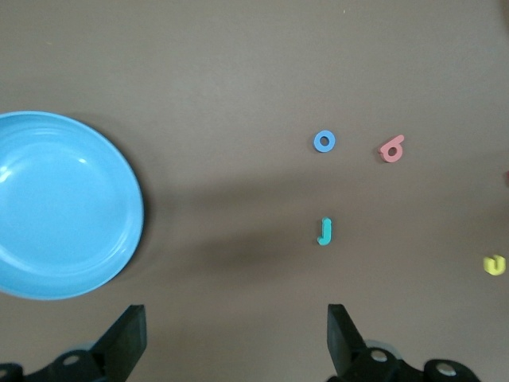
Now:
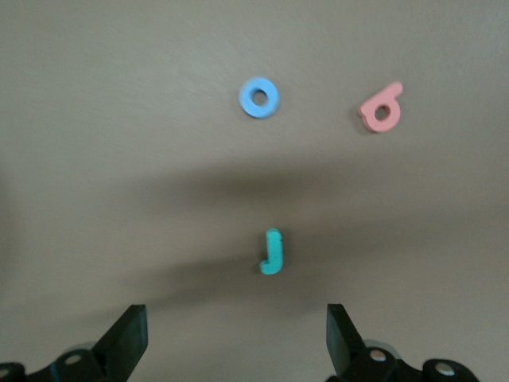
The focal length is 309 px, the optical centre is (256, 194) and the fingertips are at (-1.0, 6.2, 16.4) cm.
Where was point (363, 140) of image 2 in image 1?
[380, 166]
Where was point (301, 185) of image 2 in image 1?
[344, 192]
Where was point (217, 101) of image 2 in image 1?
[299, 141]
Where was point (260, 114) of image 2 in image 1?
[324, 150]
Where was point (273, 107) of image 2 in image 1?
[331, 146]
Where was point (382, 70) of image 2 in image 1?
[392, 127]
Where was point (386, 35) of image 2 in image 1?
[396, 107]
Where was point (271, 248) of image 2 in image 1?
[324, 229]
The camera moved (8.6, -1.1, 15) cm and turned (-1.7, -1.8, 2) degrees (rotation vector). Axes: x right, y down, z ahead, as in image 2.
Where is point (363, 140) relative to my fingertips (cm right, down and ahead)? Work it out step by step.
Match in image 1: (380, 166)
Lens distortion: small
Corrected for the turn = (380, 166) rotated by (1.7, 1.8, -2) degrees = (391, 152)
Shift in x = 391 - 363 = 28 px
Pixels from centre = 391 - 256 = 135 px
Depth = (focal length * move right - pixels from centre * move ahead) / shift = (309 * 8.6 - 135 * 15) / 28 = (2657.4 - 2025) / 28 = 632.4 / 28 = 22.6 cm
Right of the camera = (x - centre x) * depth / focal length = (363 - 256) * 22.6 / 309 = 7.8 cm
Down from the camera = (y - centre y) * depth / focal length = (140 - 194) * 22.6 / 309 = -3.9 cm
From the fingertips = (right, down, depth) - fingertips = (7.8, -3.9, 22.6) - (-1.0, 6.2, 16.4) = (8.8, -10.1, 6.2) cm
Would the fingertips close on that exact spot? no
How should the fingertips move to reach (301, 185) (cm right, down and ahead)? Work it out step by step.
Match in image 1: (344, 192)
Lens distortion: small
Corrected for the turn = (344, 192) rotated by (1.7, 1.8, -2) degrees = (354, 179)
Shift in x = 354 - 301 = 53 px
Pixels from centre = 354 - 256 = 98 px
Depth = (focal length * move right - pixels from centre * move ahead) / shift = (309 * 8.6 - 98 * 15) / 53 = (2657.4 - 1470) / 53 = 1187.4 / 53 = 22.4 cm
Right of the camera = (x - centre x) * depth / focal length = (301 - 256) * 22.4 / 309 = 3.3 cm
Down from the camera = (y - centre y) * depth / focal length = (185 - 194) * 22.4 / 309 = -0.7 cm
From the fingertips = (right, down, depth) - fingertips = (3.3, -0.7, 22.4) - (-1.0, 6.2, 16.4) = (4.3, -6.9, 6.0) cm
Would the fingertips close on that exact spot? no
